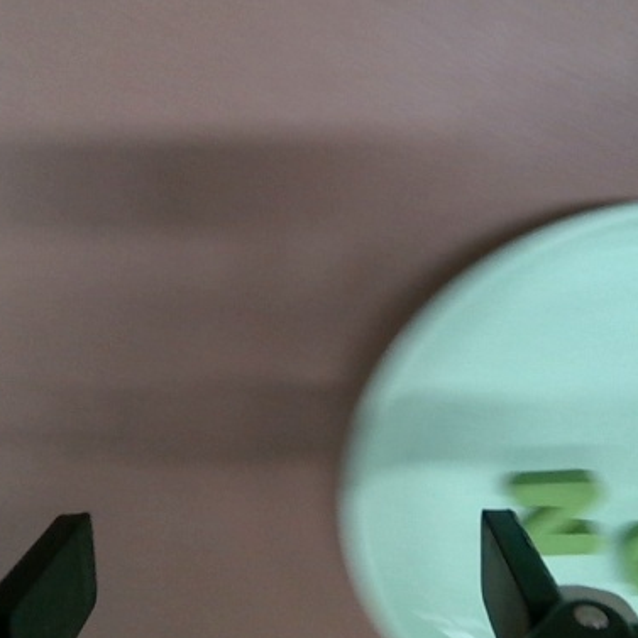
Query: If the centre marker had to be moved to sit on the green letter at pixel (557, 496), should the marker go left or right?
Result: right
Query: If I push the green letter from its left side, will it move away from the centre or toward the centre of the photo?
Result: away from the centre
